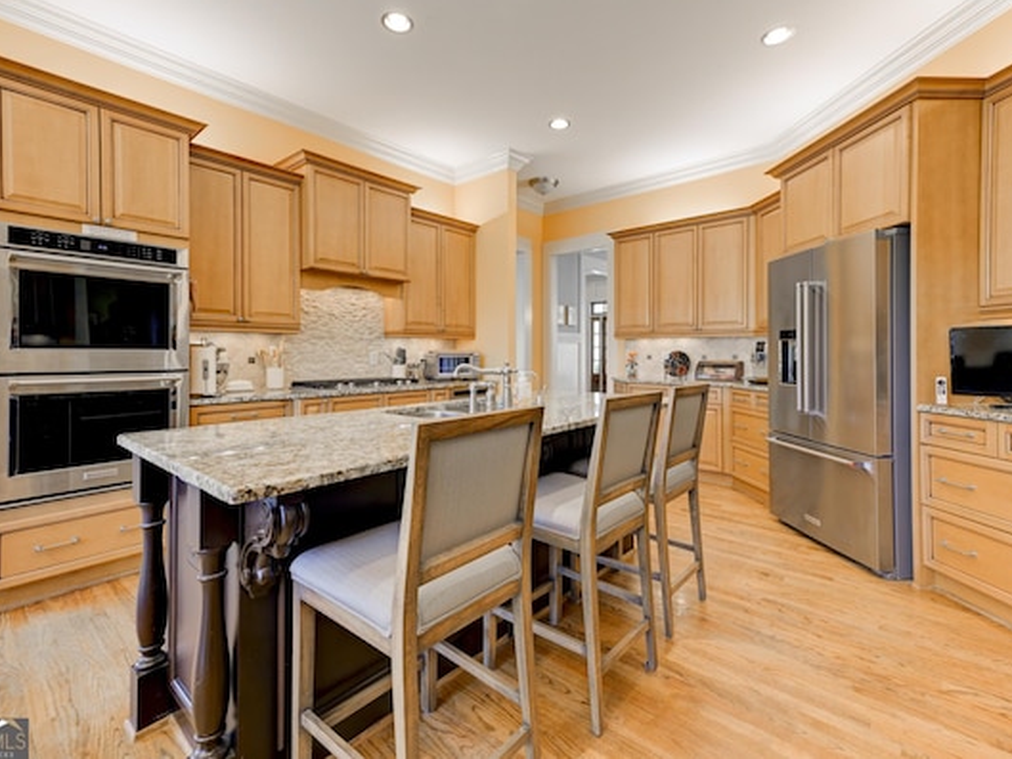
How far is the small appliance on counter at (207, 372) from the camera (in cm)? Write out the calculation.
Endpoints: (209, 341), (209, 397)
Physical size ≈ 33.8 cm
Size in the image = 397 - 341 = 56 px
Focal length ≈ 500 px
Distance = focal length · physical size / size in the image = 500 · 33.8 / 56 = 301.8 cm
